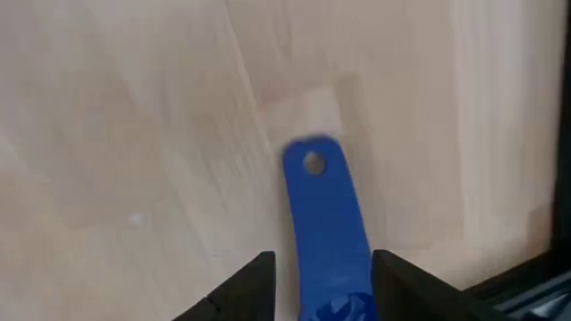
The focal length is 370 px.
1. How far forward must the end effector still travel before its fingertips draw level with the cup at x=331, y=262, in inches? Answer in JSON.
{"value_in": 2.4}
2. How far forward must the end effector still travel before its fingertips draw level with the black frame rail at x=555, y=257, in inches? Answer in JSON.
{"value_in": 4.5}
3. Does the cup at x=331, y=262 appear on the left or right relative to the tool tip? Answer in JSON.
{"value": "right"}
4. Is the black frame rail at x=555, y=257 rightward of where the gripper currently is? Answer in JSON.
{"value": true}
